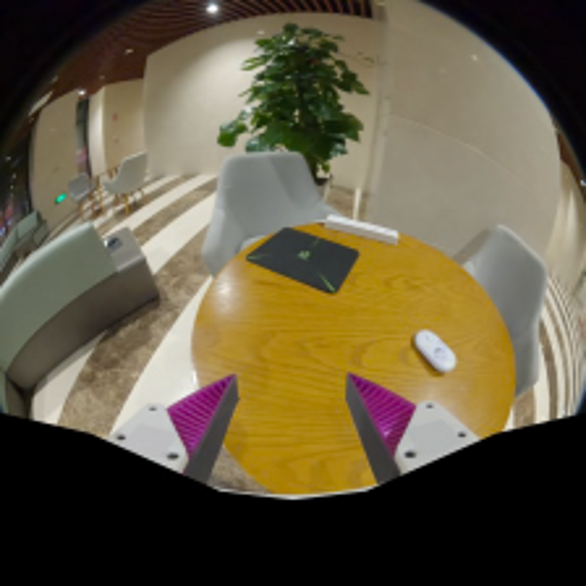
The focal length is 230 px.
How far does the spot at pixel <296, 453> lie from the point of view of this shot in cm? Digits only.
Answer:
26.0
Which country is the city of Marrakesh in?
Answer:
Marrakesh is in Morocco.
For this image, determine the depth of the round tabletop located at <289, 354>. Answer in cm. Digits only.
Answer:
38.2
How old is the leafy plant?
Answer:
Can't tell from the photo.
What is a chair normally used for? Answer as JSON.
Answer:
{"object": "chair", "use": "sitting"}
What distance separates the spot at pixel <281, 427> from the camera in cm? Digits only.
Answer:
29.0
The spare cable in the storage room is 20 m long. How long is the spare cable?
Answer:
The spare cable is 20 m long.
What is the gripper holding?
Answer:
Nothing.
